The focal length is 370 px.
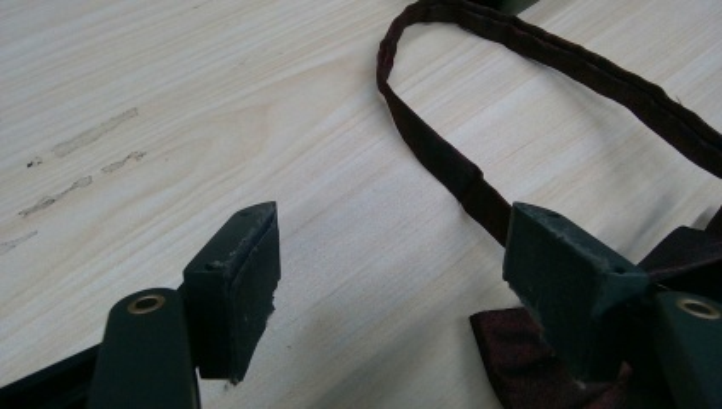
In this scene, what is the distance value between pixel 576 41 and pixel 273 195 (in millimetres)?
172

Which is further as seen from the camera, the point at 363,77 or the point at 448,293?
the point at 363,77

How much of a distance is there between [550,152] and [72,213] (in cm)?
19.9

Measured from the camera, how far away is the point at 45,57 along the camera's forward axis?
19.2cm

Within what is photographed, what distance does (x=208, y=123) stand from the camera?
16.8 centimetres

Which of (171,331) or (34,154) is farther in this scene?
(34,154)

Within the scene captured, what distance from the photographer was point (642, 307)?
6.4 centimetres

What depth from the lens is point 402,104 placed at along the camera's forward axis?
0.534ft

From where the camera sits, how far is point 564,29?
19.5 centimetres

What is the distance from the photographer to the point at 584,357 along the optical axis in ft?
0.23

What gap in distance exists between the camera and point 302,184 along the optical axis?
0.15 metres

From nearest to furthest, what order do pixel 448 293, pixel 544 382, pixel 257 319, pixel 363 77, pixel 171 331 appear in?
pixel 171 331 < pixel 257 319 < pixel 544 382 < pixel 448 293 < pixel 363 77

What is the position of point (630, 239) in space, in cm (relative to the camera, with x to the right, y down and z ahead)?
(10.2, 1.3, 13.8)

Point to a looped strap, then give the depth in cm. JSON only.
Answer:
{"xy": [528, 51], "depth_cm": 18.2}

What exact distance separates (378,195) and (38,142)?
15.5 cm

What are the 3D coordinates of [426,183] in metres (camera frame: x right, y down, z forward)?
(0.027, -0.009, 0.151)

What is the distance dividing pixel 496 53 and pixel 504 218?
97 millimetres

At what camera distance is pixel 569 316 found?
0.240 feet
